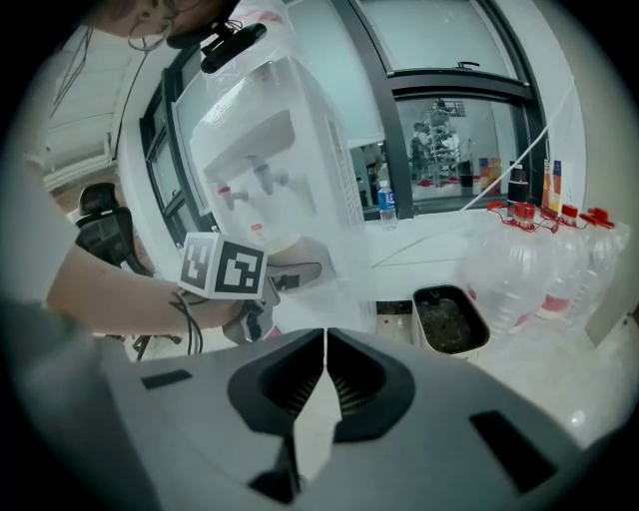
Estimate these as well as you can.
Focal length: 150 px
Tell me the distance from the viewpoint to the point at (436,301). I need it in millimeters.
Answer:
About 453 millimetres.
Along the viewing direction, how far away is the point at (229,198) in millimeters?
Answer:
About 249 millimetres.
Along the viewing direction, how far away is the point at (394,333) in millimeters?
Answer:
About 536 millimetres.
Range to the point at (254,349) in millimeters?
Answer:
About 69 millimetres.
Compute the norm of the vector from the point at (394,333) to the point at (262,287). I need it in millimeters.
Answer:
About 586 millimetres.
